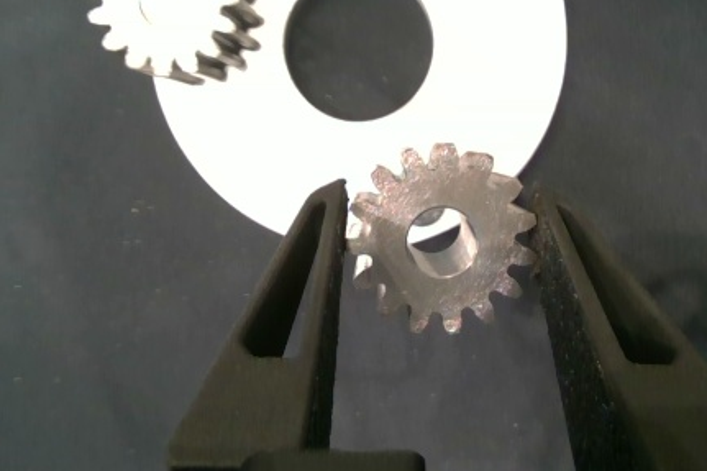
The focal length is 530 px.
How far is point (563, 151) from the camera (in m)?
0.191
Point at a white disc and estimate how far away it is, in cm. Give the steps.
Pixel: (269, 150)
Endpoints: (228, 77), (561, 77)
Apparent size = 561 − 228 = 333 px
Actual size ≈ 11.3 cm
Depth = focal length × actual size ÷ apparent size = 530 × 11.3 ÷ 333 = 18.0 cm
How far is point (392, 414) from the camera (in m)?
0.204
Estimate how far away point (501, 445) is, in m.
0.206
